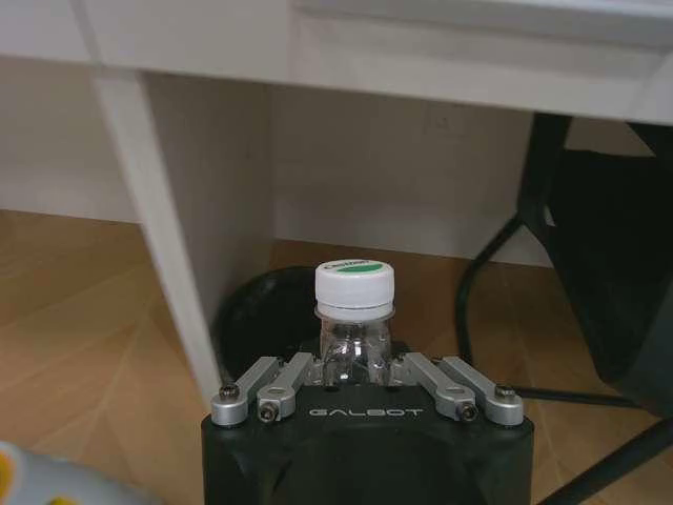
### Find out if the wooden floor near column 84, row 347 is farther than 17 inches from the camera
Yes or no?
yes

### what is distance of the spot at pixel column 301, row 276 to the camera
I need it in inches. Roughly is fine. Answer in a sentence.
The depth of the spot at pixel column 301, row 276 is 26 inches.

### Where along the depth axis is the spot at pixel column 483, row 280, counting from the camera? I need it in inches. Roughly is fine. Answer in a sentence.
The spot at pixel column 483, row 280 appears at a camera distance of 43 inches.

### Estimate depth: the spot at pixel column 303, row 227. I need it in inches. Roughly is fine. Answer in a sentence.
The depth of the spot at pixel column 303, row 227 is 44 inches.

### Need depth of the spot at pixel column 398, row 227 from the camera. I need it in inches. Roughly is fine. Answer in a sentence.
The spot at pixel column 398, row 227 appears at a camera distance of 43 inches.

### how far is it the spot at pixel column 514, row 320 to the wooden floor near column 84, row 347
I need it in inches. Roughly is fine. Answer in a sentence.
Going straight from the spot at pixel column 514, row 320 to the wooden floor near column 84, row 347 covers 40 inches.

